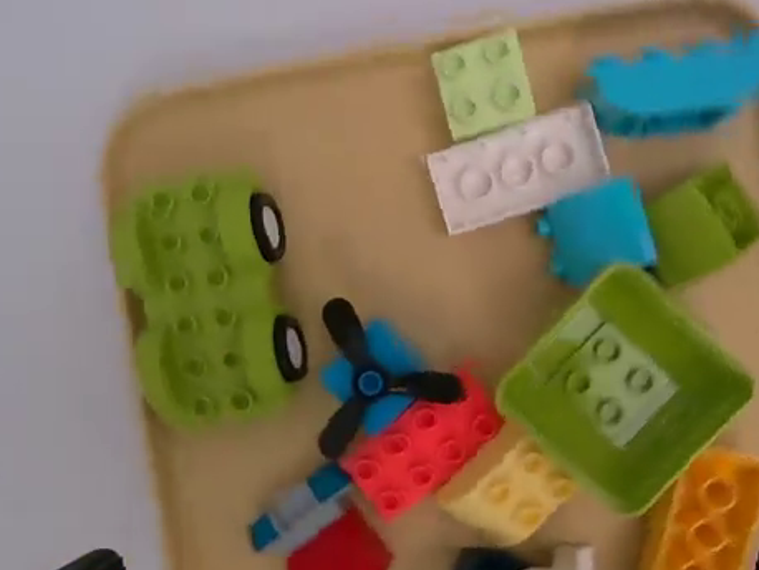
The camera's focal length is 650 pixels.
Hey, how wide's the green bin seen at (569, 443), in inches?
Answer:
I'd estimate 2.6 in.
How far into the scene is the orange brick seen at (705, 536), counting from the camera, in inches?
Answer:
9.6 in from the camera.
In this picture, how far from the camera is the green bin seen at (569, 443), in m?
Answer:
0.231 m, roughly.
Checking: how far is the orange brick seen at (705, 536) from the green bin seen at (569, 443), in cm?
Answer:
It comes to 6.8 cm.
